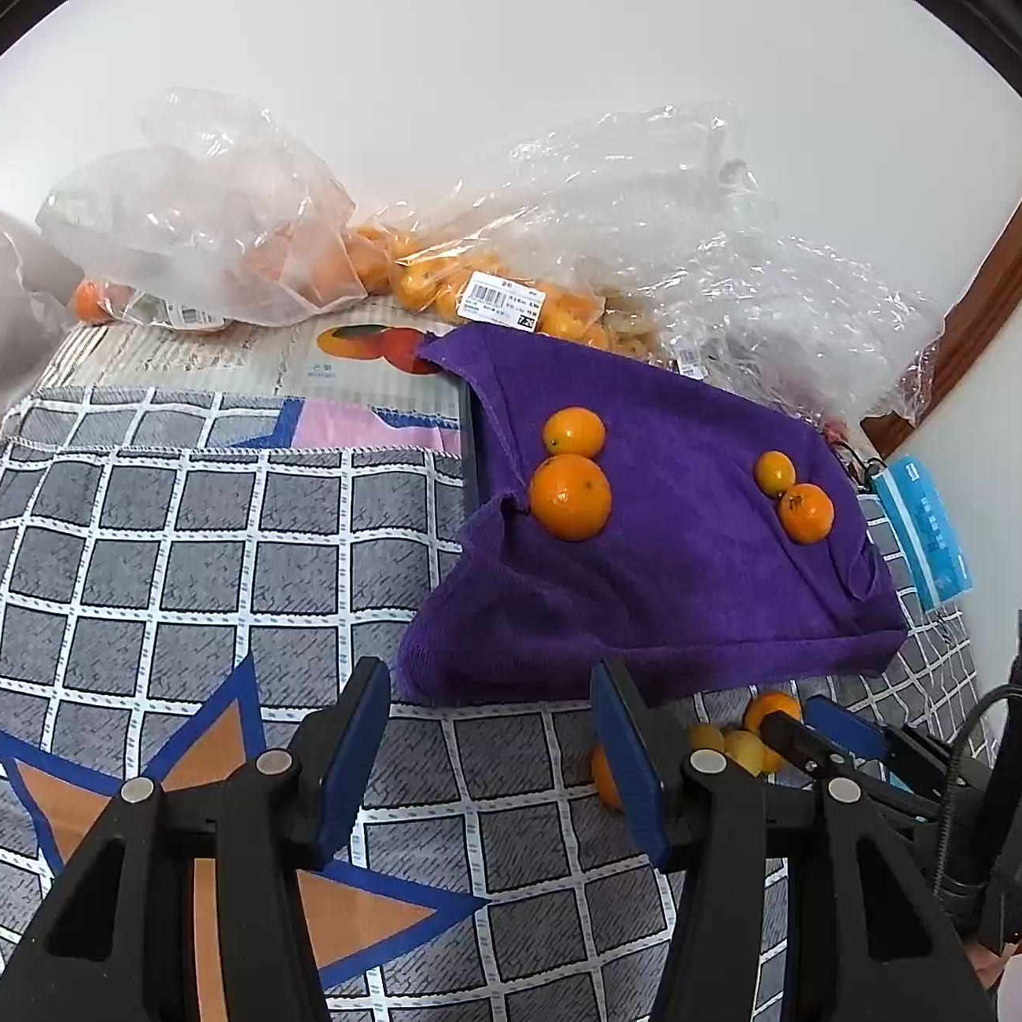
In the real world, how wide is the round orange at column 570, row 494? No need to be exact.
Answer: Approximately 4cm.
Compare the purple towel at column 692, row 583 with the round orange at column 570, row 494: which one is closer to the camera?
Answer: The closer one is the round orange.
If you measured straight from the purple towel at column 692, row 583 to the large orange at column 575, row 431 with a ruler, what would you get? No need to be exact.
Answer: Just about 11cm.
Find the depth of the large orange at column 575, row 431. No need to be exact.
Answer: It's roughly 25cm from the lens.
